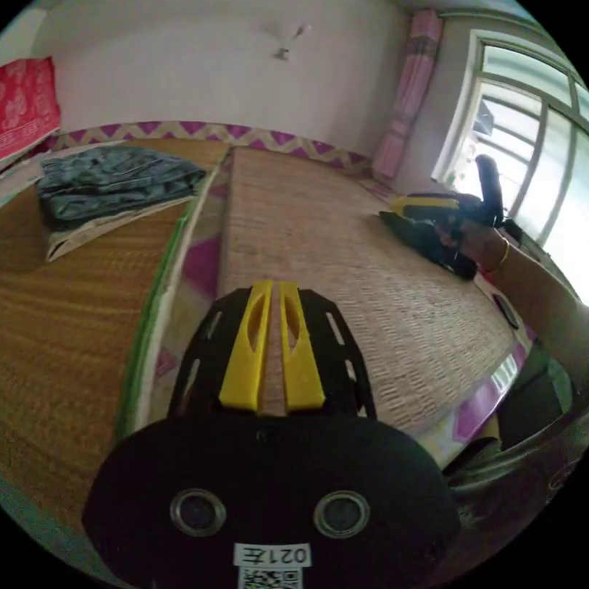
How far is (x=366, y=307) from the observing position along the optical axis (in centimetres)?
40.9

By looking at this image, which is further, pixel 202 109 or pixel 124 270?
pixel 202 109

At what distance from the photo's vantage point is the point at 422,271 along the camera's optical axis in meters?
0.63

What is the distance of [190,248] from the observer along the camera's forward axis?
39.1 centimetres

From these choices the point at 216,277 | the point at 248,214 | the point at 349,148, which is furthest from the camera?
the point at 349,148

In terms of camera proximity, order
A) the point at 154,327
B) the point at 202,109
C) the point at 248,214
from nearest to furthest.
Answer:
the point at 154,327 < the point at 248,214 < the point at 202,109

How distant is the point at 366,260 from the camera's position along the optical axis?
21.71 inches

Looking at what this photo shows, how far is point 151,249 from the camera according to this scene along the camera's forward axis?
32.5 centimetres

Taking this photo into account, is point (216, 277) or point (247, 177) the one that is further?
point (247, 177)

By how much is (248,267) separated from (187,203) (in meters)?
0.29

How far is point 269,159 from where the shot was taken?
4.017 ft

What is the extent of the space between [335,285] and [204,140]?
178.3 centimetres

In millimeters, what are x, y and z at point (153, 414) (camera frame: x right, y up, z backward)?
(-153, -139, -174)

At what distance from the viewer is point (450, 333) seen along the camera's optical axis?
0.43m

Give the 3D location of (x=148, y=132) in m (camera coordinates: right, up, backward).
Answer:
(-1.280, 1.432, -1.165)

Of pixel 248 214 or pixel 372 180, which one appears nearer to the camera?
pixel 248 214

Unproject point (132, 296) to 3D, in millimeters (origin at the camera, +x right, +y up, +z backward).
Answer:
(-246, -7, -251)

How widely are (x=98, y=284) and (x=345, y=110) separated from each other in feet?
7.50

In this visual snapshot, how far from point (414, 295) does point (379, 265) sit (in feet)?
0.42

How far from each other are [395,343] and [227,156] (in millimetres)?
1299

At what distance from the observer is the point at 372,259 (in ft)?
1.85

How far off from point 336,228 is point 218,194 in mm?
413

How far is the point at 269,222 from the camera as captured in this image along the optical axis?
0.54m
